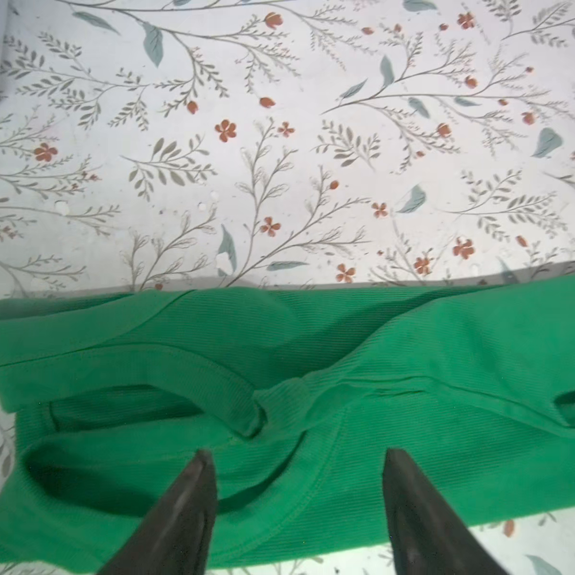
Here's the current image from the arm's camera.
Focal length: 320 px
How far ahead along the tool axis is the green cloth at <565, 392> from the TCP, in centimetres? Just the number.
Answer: 9.8
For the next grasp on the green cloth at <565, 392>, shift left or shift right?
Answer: right
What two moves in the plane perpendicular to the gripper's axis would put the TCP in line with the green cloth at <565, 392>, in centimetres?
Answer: right 17.6 / down 6.8
